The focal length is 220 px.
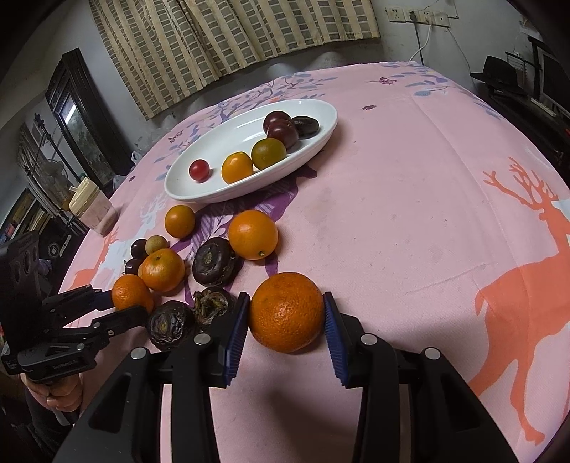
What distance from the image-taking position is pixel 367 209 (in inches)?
6.49

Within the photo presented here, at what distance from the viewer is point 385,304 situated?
0.377 feet

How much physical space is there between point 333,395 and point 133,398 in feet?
0.310

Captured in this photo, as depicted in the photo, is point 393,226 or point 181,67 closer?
point 393,226

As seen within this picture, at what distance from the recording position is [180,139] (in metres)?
0.529

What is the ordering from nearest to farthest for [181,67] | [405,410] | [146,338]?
[405,410]
[146,338]
[181,67]

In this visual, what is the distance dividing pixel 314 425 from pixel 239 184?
19.1 cm

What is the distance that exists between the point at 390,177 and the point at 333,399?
177 mm

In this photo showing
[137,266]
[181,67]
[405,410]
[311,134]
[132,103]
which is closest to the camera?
[405,410]

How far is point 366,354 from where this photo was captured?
0.070m

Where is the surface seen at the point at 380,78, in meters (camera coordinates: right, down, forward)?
(0.223, -0.389, 0.376)

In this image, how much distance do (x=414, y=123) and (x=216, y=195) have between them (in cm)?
25.3

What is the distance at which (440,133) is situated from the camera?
7.26 inches

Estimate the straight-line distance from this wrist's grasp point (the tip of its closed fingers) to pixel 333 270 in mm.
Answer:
39

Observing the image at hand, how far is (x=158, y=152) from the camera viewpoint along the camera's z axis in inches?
21.32

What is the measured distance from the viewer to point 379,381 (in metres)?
0.054

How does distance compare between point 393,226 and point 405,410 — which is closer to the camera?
point 405,410

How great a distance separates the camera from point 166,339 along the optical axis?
5.13 inches

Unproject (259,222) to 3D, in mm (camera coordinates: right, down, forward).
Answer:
(-19, -15, 156)

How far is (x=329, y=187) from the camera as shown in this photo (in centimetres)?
19.7

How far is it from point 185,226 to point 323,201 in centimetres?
14.4

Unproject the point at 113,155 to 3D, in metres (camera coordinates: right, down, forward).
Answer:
(-1.313, -0.663, 1.180)

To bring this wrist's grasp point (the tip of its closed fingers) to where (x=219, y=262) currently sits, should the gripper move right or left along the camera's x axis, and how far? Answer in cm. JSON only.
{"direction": "left", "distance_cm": 5.2}

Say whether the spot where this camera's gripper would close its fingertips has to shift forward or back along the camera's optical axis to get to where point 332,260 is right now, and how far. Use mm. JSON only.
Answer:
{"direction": "forward", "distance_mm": 21}

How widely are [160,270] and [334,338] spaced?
15.4 cm

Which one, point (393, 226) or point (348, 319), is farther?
point (393, 226)

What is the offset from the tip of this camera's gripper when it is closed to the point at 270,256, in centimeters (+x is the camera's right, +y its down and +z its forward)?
(-1.4, -2.5, 4.3)
